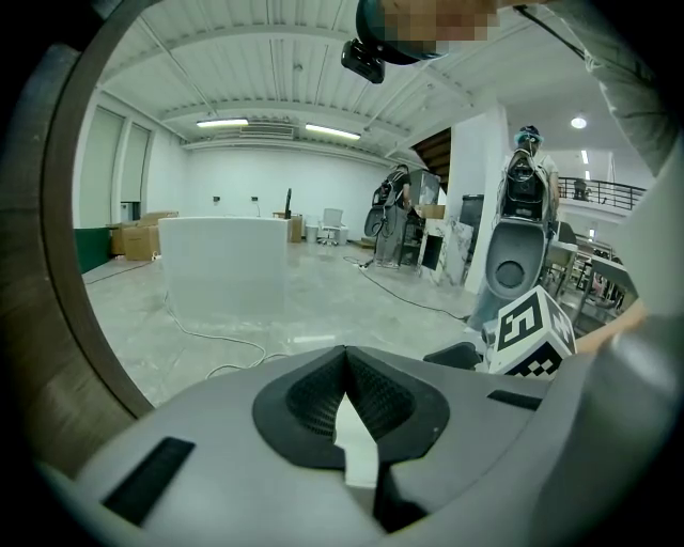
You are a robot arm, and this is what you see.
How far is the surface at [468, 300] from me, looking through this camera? Around 1.65 m.
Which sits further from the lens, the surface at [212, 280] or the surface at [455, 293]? The surface at [455, 293].
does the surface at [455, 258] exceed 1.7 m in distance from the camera Yes.
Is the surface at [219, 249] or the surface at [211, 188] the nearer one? The surface at [219, 249].
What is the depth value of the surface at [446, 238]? Around 2.09 m.
